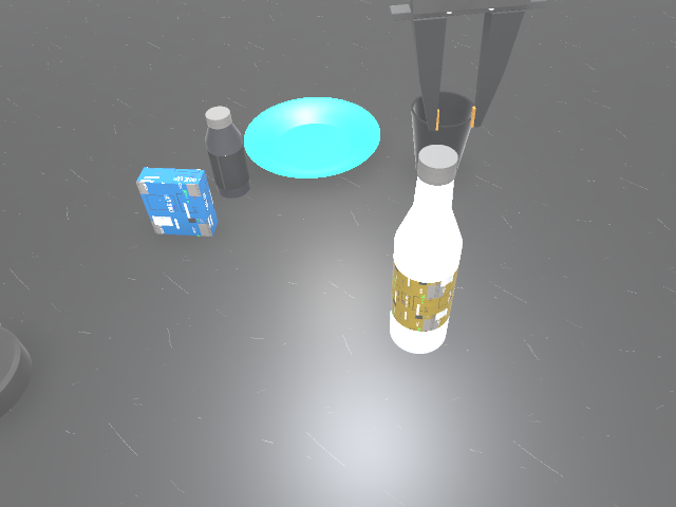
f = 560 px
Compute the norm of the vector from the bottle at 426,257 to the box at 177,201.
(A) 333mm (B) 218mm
A
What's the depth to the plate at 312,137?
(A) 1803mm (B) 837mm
B
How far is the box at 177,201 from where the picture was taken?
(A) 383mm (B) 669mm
B
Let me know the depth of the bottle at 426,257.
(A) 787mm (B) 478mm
B
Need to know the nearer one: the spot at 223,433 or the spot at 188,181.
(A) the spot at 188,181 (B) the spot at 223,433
B
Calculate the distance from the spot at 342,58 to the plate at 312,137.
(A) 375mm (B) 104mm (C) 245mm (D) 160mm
C
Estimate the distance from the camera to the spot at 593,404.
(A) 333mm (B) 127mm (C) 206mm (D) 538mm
D
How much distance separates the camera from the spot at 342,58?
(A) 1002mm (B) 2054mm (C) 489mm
A
